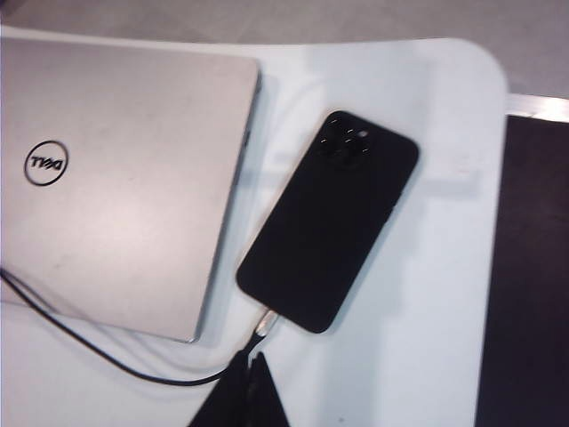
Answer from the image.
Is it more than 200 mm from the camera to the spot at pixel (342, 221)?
Yep.
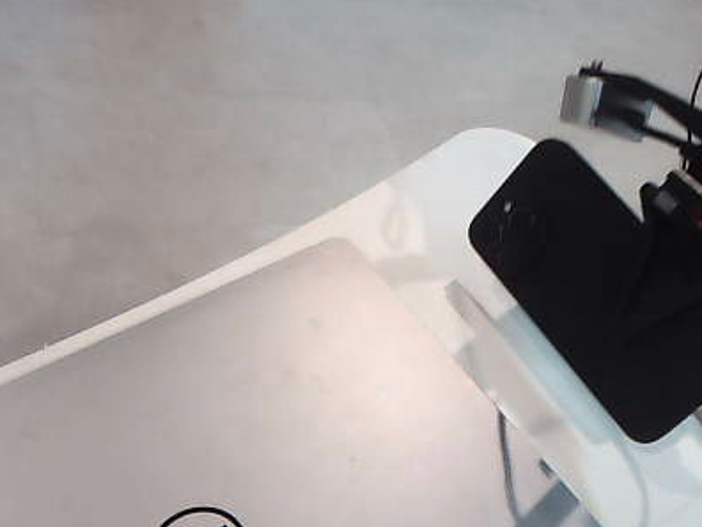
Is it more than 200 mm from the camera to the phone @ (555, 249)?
Yep.
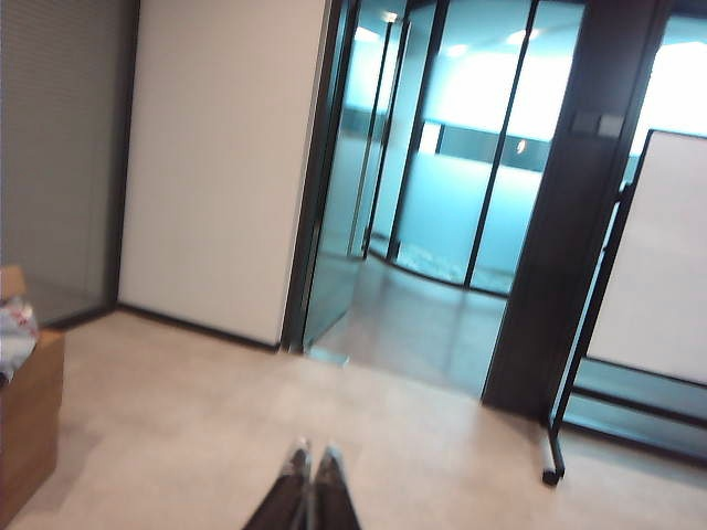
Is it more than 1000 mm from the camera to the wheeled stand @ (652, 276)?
Yep.
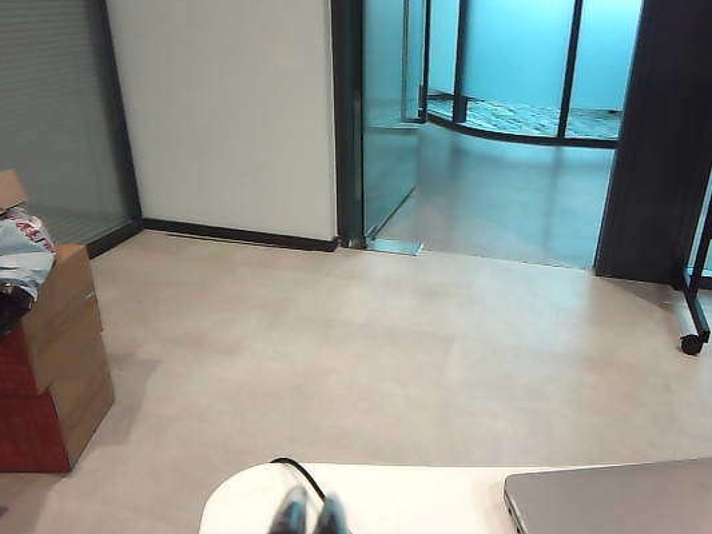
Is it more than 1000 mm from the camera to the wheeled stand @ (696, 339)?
Yep.
